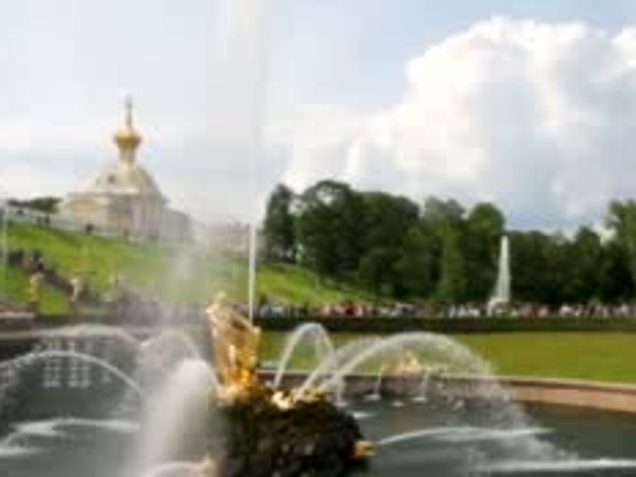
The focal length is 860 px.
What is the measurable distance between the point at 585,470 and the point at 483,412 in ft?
40.4

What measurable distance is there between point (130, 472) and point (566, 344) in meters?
27.4

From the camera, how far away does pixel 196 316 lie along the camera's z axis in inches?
1989

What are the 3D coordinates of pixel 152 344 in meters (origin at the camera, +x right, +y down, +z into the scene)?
(-7.01, 4.60, 40.11)

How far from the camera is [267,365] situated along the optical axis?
41937 millimetres

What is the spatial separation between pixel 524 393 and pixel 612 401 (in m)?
4.59

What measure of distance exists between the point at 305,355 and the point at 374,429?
60.4 ft

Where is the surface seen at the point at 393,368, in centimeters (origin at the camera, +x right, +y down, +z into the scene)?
(351, 580, 3875)

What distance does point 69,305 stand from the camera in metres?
49.2

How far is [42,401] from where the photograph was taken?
116 ft

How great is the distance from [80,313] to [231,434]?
26645 millimetres

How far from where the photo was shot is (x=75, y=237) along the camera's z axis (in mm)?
80798

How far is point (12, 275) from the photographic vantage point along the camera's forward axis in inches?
2184

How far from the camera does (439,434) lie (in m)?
25.9

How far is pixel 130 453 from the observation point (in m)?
22.6

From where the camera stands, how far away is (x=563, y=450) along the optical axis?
22.1 metres

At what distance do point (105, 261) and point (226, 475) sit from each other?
182 ft

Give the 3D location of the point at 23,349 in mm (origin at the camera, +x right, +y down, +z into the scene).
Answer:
(-11024, 4218, 35983)
